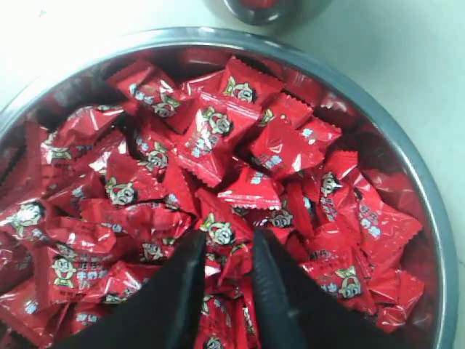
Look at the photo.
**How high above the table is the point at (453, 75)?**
Around 0.0 centimeters.

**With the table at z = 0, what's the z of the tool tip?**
Around 7.9 centimeters.

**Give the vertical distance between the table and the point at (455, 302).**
Around 3.8 centimeters.

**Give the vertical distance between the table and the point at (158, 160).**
Around 1.7 centimeters.

